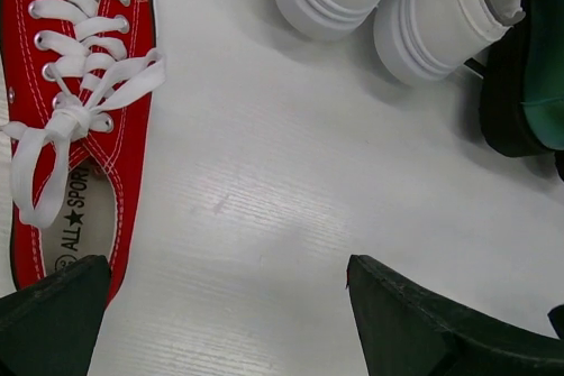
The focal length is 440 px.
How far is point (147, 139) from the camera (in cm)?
28.9
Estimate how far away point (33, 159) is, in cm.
16.7
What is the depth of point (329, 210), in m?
0.343
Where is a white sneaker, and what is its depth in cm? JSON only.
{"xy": [447, 10], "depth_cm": 26.0}
